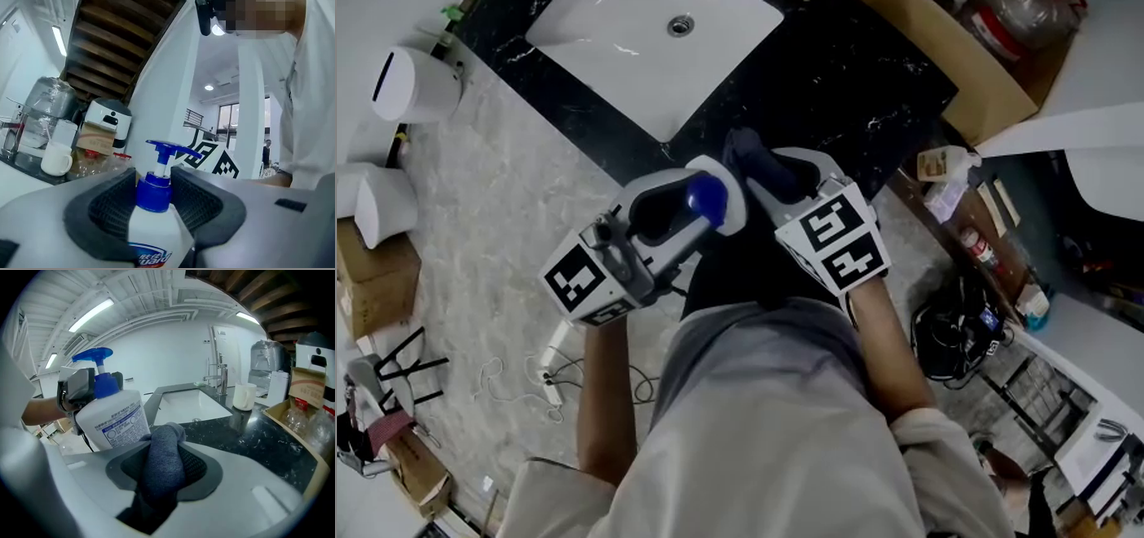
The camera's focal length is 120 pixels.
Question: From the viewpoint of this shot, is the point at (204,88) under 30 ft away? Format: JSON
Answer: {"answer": true}

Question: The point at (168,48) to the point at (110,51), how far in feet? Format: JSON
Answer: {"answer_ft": 3.1}

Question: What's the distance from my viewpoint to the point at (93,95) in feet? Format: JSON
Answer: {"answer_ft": 6.9}

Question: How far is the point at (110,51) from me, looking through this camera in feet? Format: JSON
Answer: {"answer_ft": 5.1}

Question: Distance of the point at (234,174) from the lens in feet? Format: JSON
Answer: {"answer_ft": 0.6}

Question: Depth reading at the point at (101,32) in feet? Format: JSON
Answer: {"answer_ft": 4.1}

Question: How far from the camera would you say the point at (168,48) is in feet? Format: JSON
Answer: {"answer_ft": 4.6}

